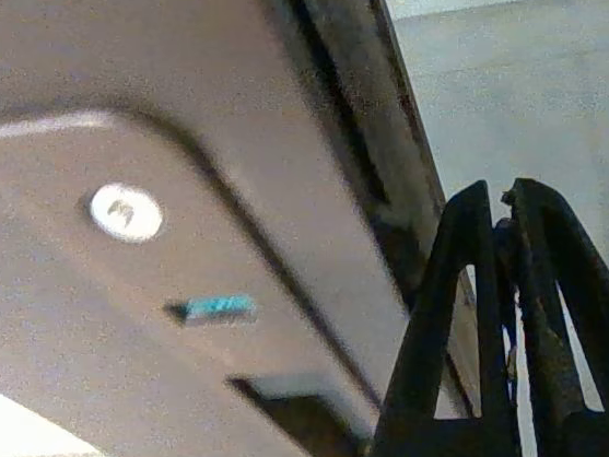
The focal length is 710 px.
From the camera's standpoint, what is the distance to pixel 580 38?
4.904 ft

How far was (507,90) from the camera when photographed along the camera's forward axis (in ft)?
4.913

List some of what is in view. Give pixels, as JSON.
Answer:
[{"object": "recessed handle plate", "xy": [178, 257]}]

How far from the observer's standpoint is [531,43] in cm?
153.8

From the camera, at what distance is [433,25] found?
65.75 inches

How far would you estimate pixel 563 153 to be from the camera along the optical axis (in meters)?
1.359
